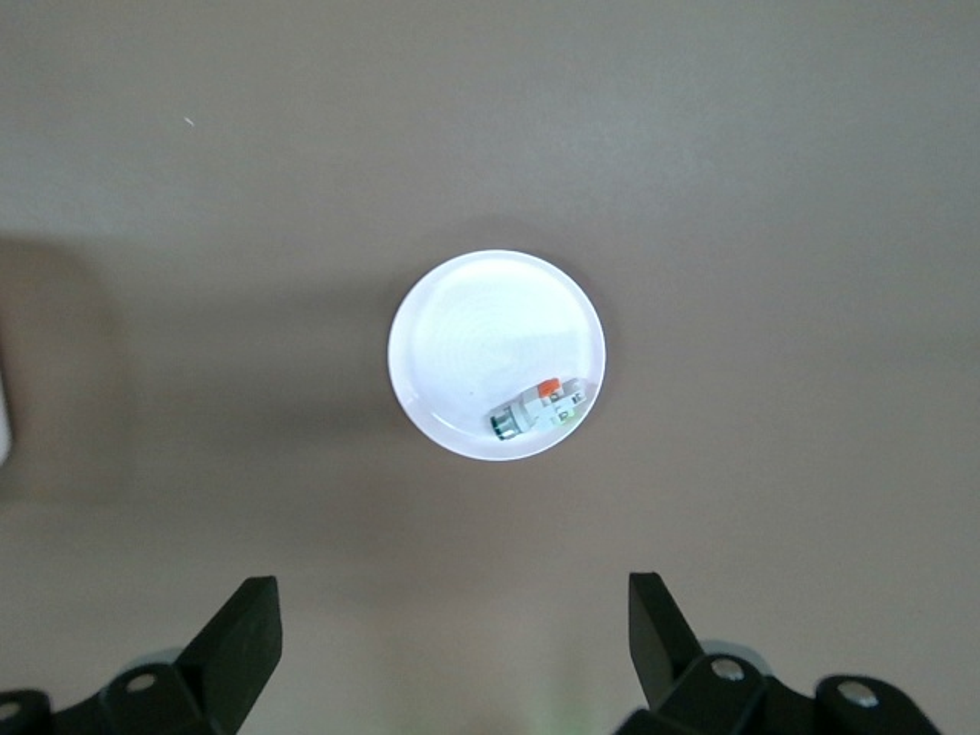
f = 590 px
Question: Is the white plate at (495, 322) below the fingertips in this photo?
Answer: no

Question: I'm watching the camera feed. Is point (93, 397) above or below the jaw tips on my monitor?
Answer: above

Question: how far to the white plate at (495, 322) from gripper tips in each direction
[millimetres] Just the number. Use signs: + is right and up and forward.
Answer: [+16, +60, +356]

